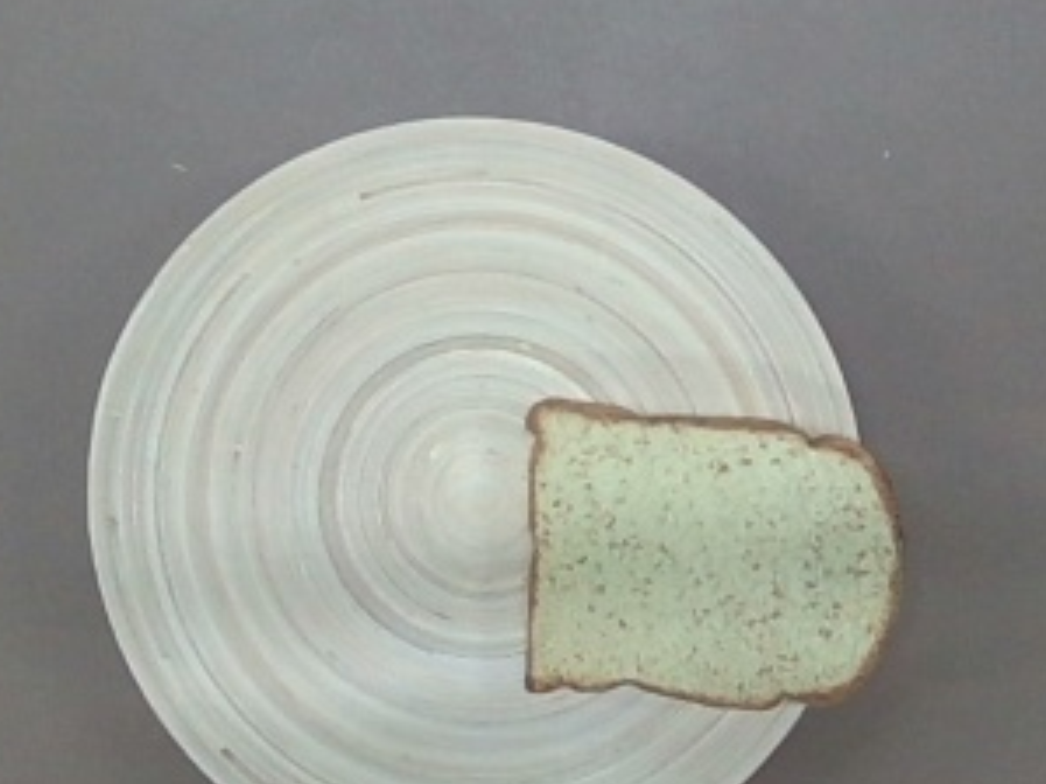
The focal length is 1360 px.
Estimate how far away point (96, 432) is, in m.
0.518
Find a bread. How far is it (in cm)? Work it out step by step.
Location: (715, 558)
Edges: (532, 544), (902, 576)
Span in pixels = √((902 − 532)² + (576 − 544)²) = 371 px
Real span ≈ 14.1 cm
Depth = focal length × real span / span in pixels = 1360 × 14.1 / 371 = 51.7 cm
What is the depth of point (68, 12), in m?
0.530
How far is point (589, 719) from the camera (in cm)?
54.6
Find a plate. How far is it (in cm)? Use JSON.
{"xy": [355, 593], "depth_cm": 55.2}
